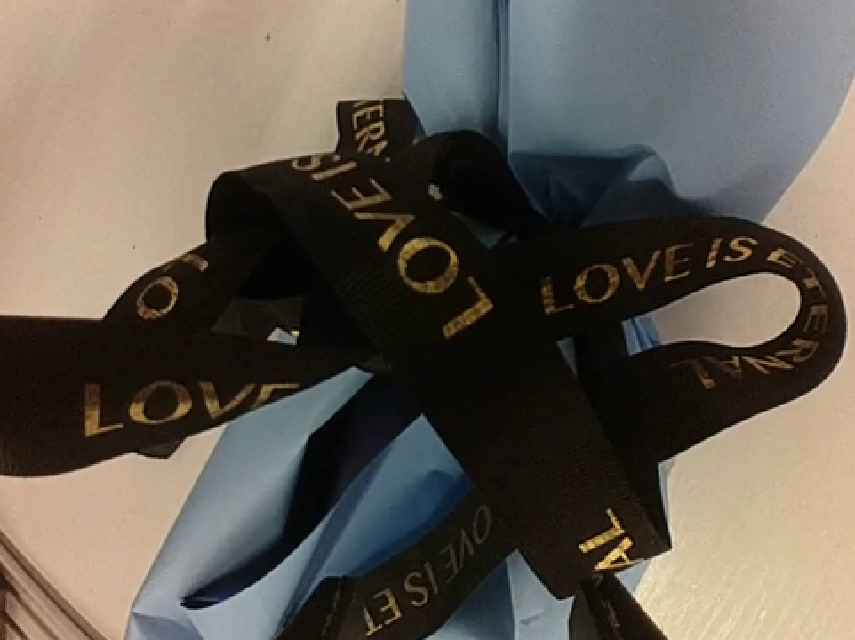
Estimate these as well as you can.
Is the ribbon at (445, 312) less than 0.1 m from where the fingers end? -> Yes.
